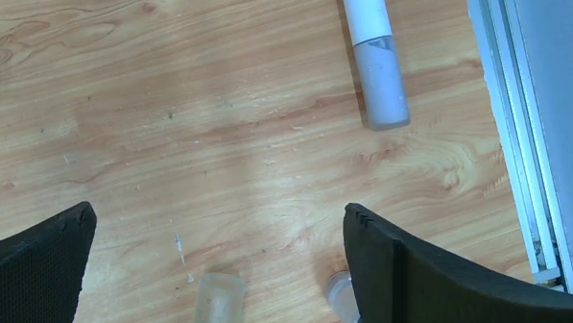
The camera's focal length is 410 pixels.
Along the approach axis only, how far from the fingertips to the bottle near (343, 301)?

Roughly 43 millimetres ahead of the tips.

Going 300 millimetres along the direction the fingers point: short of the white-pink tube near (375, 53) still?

nope

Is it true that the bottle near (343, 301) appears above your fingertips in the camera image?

Nope.

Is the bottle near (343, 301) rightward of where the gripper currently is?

yep

